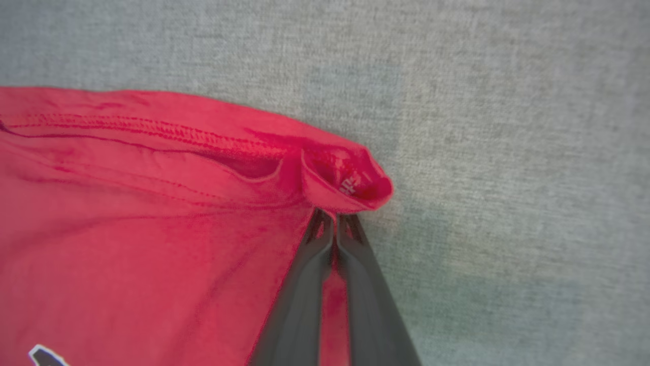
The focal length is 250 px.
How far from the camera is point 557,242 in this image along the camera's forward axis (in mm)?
77

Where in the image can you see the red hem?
(350, 186)

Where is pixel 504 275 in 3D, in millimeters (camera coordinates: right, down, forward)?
(60, 31, 82)

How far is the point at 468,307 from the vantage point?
86mm

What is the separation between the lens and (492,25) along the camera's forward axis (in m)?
0.07

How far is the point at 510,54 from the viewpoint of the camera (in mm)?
70

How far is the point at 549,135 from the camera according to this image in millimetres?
72

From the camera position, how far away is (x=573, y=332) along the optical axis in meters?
0.08

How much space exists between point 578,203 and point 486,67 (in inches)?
1.99

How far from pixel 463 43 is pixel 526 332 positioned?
9.9 centimetres

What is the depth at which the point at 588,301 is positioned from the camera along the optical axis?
80 millimetres

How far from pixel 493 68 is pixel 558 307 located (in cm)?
8.3

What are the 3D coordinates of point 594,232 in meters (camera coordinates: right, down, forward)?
(0.085, 0.016, 0.075)

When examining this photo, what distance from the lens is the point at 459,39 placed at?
71mm
